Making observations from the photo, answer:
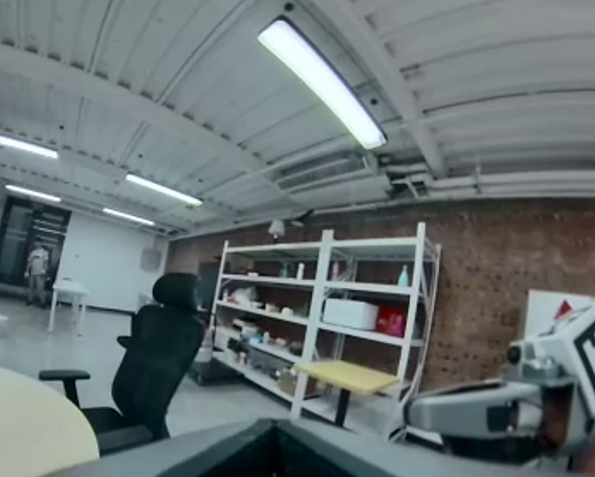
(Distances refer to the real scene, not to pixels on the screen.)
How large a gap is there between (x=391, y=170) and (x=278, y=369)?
8.893 feet

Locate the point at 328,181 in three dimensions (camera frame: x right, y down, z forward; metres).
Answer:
(0.336, -0.627, 2.869)

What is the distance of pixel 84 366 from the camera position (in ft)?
6.65

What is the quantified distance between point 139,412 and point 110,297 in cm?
551.5

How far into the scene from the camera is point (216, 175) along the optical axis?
375.0 centimetres

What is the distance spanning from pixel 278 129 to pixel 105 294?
205.50 inches

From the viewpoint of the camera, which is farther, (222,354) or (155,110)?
(222,354)

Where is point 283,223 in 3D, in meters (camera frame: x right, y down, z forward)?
(-0.174, -0.192, 3.370)

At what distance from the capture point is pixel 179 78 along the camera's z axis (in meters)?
1.97

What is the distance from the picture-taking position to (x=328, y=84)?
4.988ft

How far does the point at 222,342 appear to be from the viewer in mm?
3630

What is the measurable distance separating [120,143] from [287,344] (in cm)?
335.7

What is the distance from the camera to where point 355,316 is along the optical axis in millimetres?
2194

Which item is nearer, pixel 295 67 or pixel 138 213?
pixel 295 67

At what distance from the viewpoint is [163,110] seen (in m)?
2.31

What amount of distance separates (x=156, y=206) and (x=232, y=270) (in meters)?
2.73

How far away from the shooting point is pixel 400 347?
7.857 ft

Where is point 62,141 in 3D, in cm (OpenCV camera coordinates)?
(-315.3, -154.2, 276.7)

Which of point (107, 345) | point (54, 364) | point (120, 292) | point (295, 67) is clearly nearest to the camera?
point (295, 67)

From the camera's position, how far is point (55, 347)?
88.02 inches

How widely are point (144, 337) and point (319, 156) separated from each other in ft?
8.36

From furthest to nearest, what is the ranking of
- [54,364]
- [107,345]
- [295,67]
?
[107,345], [54,364], [295,67]

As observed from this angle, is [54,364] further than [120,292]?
No
